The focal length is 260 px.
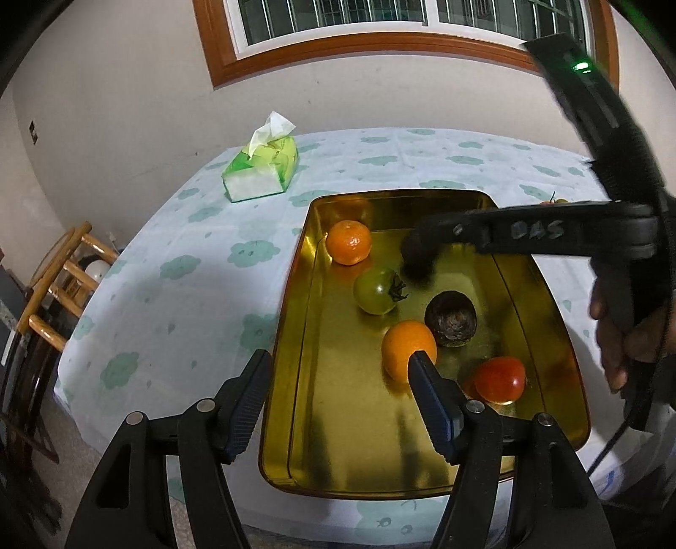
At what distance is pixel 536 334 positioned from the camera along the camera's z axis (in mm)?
147

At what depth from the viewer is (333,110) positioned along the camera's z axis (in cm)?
69.7

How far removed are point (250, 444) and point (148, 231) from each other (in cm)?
42.8

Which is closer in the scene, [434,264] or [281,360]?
[281,360]

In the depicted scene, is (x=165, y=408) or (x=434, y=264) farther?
(x=434, y=264)

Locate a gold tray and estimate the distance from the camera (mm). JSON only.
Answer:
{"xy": [296, 338], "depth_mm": 172}

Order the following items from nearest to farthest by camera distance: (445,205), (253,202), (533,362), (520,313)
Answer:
(533,362) < (520,313) < (445,205) < (253,202)

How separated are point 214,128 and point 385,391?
1026 mm

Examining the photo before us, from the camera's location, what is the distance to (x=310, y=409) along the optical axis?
0.157 meters

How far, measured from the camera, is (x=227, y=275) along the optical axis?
25.9 cm

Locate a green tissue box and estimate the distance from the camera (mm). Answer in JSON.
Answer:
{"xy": [262, 174], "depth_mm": 341}

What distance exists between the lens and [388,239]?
0.838 feet

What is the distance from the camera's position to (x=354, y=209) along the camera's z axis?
0.244 m

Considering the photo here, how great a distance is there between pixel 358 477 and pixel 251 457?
0.235 feet

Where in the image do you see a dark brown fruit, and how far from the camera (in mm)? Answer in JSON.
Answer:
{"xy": [450, 319], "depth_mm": 162}

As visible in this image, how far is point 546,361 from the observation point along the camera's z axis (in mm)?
130

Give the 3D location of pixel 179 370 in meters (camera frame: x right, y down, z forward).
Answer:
(-0.139, 0.074, 0.188)

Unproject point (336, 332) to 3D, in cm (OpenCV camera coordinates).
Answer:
(-0.2, 3.5, 19.4)

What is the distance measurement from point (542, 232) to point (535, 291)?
0.322ft

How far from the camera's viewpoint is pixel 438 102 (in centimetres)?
61.7

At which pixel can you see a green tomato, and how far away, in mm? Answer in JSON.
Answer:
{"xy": [375, 292], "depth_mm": 182}

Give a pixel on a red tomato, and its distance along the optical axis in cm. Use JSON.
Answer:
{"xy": [500, 379], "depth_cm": 12.7}
